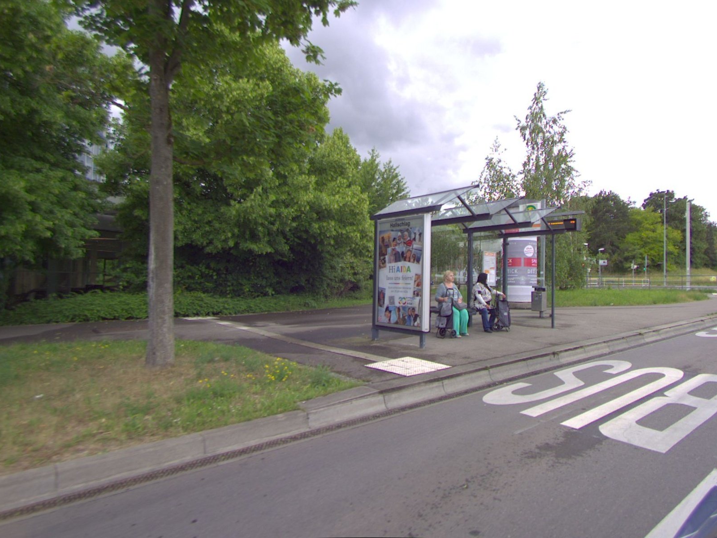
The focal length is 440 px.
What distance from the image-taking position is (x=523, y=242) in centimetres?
1702

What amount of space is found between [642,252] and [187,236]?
83.4 meters

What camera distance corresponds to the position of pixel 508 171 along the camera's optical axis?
2199 cm

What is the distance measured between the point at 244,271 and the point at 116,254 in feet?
15.8

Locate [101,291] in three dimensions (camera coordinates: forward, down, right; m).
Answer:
(26.79, 1.29, -15.15)

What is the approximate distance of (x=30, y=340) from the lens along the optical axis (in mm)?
8840

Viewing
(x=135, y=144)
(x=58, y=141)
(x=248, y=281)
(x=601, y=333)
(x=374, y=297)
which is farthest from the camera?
(x=248, y=281)

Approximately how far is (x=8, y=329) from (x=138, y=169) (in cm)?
684

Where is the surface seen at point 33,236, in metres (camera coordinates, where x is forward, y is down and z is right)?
(10.97, -0.75, -7.83)

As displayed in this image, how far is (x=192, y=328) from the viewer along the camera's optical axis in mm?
10530

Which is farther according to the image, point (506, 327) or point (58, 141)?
point (58, 141)

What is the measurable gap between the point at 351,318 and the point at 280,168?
259 inches

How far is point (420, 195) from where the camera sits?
29.0 ft

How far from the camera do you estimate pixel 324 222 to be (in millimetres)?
15980

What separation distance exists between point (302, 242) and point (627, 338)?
11.6 m

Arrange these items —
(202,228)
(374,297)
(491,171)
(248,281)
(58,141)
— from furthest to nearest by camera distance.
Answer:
(491,171), (248,281), (202,228), (58,141), (374,297)

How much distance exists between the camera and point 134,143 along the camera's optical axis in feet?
21.4

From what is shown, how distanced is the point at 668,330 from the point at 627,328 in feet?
4.41

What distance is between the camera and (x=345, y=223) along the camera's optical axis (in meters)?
17.5

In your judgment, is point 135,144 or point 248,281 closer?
point 135,144

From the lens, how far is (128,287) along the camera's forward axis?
14.4 meters

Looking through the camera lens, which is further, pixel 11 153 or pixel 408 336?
pixel 11 153

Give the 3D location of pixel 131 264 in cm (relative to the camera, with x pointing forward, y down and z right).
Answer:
(1496, -13, -750)
